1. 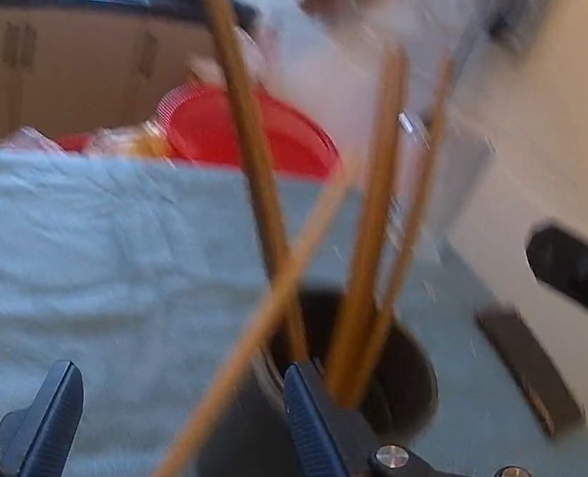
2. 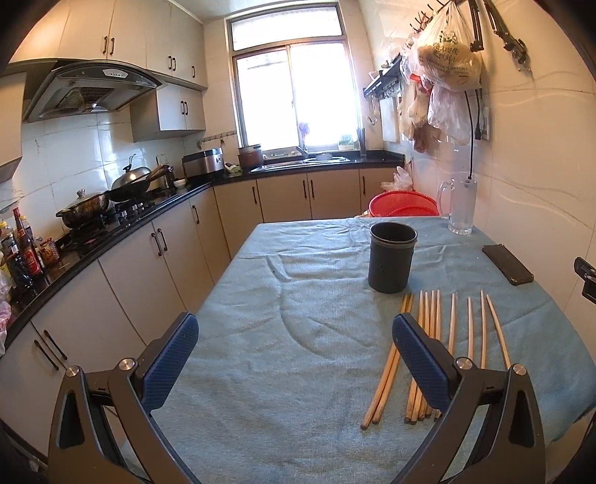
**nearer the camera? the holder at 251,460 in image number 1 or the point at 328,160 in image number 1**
The holder at 251,460 in image number 1 is in front.

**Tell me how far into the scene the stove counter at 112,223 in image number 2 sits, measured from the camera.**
Roughly 878 mm from the viewpoint.

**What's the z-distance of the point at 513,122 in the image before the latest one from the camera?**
Somewhere near 583 mm.

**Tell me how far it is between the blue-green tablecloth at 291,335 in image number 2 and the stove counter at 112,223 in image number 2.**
approx 1114 mm

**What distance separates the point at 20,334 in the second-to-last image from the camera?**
The depth is 213 mm.

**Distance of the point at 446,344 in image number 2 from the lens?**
Roughly 241 mm from the viewpoint.

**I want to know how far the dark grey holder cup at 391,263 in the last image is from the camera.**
Depth: 336 mm.

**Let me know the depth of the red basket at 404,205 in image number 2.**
The depth is 1025 mm.

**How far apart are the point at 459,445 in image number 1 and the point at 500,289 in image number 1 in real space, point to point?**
About 377 mm, straight-line.

